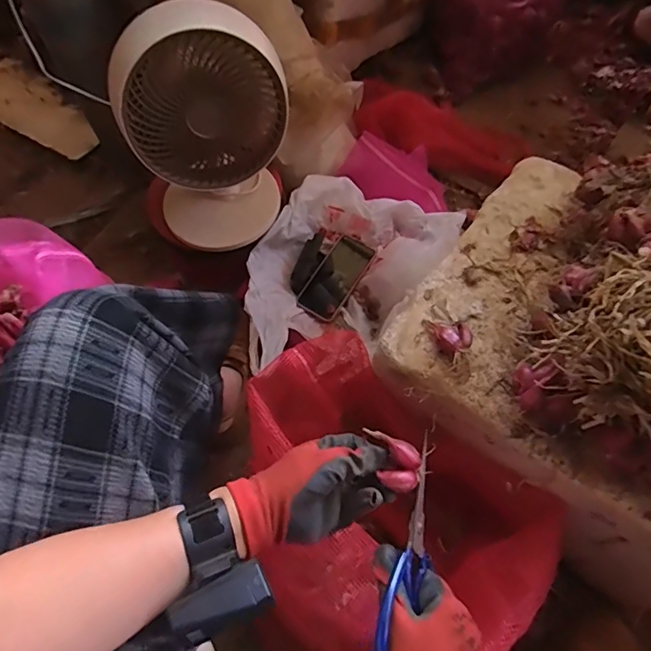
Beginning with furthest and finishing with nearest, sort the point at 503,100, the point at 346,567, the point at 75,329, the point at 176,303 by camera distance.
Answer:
1. the point at 503,100
2. the point at 346,567
3. the point at 176,303
4. the point at 75,329

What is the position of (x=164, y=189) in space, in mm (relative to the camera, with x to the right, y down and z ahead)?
(-304, -257, 926)

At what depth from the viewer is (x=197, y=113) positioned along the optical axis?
2.194ft

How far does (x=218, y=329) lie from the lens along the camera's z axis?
66.5cm

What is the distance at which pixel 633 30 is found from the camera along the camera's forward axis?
4.512 feet

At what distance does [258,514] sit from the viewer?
38.8 centimetres

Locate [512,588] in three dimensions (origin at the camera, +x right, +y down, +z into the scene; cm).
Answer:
(19.5, 27.3, 50.9)

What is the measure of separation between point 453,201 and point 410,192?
166 mm

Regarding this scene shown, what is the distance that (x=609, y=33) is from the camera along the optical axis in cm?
138.2

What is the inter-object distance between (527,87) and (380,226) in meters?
0.74

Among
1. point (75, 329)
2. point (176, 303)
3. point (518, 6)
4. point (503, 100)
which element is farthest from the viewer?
point (503, 100)

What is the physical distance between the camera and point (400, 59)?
1.35 m

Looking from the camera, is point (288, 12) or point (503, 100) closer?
point (288, 12)

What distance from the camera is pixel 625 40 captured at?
1.36 metres

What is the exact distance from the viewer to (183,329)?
597 mm

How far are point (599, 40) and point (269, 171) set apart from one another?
3.650 feet

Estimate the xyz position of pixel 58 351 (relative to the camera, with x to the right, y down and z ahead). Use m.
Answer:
(-0.210, 0.021, 0.384)

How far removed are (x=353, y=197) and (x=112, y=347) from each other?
623 millimetres

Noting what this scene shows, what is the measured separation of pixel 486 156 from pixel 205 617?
108.3 centimetres

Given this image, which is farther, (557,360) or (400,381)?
(400,381)

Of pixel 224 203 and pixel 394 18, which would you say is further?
pixel 394 18

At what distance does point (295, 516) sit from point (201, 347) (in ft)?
1.00

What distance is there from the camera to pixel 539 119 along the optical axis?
1262mm
